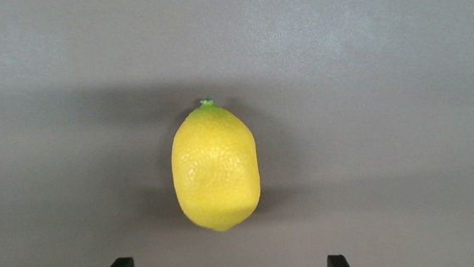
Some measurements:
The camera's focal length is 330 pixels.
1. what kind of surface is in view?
it's a plain, smooth grey surface.
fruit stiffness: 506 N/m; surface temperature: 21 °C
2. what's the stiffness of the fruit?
506 N/m
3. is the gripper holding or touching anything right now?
no, it doesn't look like it's holding or touching anything.
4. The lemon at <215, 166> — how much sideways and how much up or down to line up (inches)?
0.5 inches to the left, then 1.5 inches up
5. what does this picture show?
a yellow lemon with a green tip sits on a plain grey surface, with two small dark tips poking in at the bottom edge.
